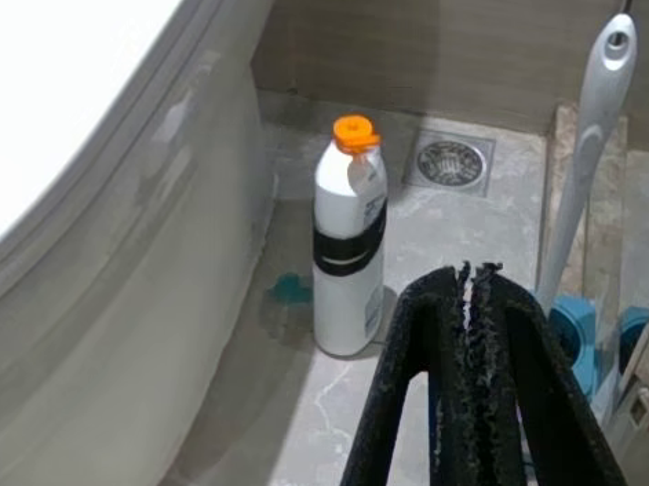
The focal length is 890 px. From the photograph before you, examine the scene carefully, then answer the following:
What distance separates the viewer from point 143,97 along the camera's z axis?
481mm

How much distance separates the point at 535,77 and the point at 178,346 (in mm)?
530

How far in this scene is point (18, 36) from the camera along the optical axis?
0.485 m

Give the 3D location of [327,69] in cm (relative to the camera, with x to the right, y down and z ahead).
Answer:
(0.6, -19.8, 105.7)

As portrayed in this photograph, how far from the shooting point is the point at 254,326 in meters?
0.885

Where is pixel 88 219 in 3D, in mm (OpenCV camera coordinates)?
(-117, -11, 455)

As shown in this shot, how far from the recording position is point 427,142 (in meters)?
1.049

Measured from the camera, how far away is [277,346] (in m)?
0.866

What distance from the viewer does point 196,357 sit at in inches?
30.58

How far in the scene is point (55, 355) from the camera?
1.573ft

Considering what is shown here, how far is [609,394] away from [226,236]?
1.127 ft

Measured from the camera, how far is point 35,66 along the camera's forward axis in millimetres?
471

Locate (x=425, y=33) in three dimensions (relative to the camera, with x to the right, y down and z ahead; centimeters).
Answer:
(11.3, -22.8, 100.0)

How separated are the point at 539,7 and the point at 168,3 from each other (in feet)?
1.832

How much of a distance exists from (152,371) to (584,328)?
1.109ft

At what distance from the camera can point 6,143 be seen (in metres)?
0.437

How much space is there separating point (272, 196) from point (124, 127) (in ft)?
1.581
